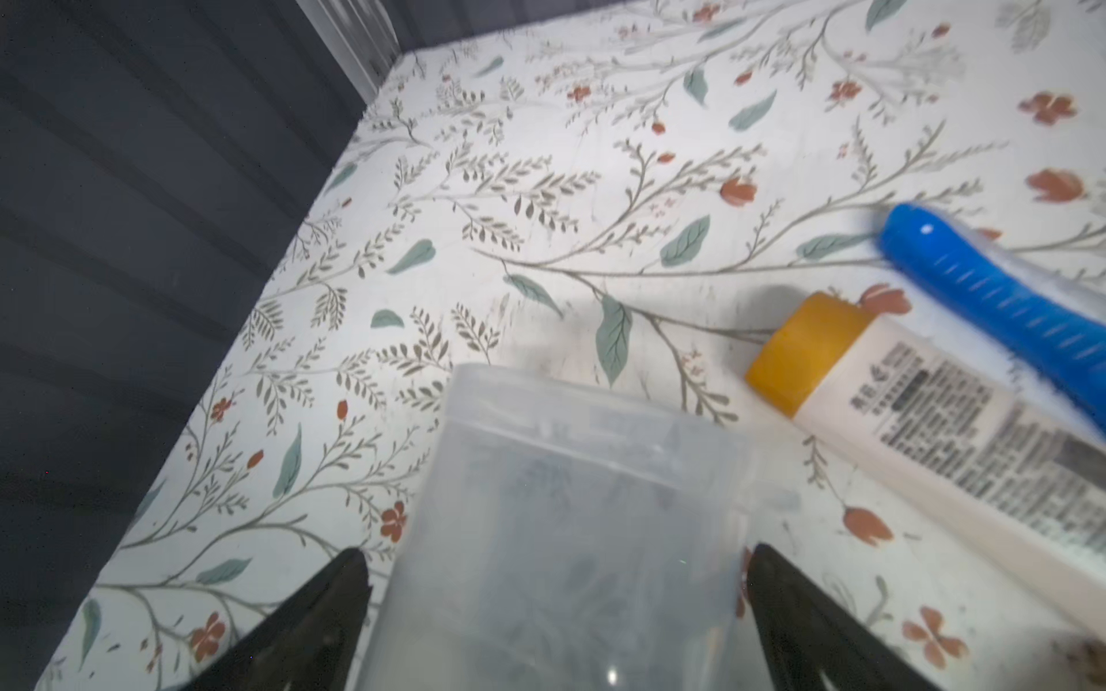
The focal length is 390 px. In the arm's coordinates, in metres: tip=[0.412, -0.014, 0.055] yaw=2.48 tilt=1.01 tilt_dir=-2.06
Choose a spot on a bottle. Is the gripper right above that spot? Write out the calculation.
Bottle: at (1000, 473)
Spot straight below the gripper: (585, 569)
Offset right in the picture ≈ 0.109 m
Offset up in the picture ≈ 0.018 m
Picture right, in the arm's axes = (cos(yaw), sin(yaw)) = (cos(2.48), sin(2.48)) = (-0.789, 0.614)
Picture up, in the arm's axes = (-sin(yaw), cos(yaw)) = (-0.614, -0.789)
Move = offset right * picture right + offset up * picture up = 0.109 * (-0.789, 0.614) + 0.018 * (-0.614, -0.789) = (-0.097, 0.053) m
Goal = tip + move = (0.412, -0.014) + (-0.097, 0.053) = (0.315, 0.039) m
Distance to move = sqrt((-0.097)^2 + 0.053^2) = 0.111 m
Lined up (within 0.02 m)? 0.111 >= 0.02, so no
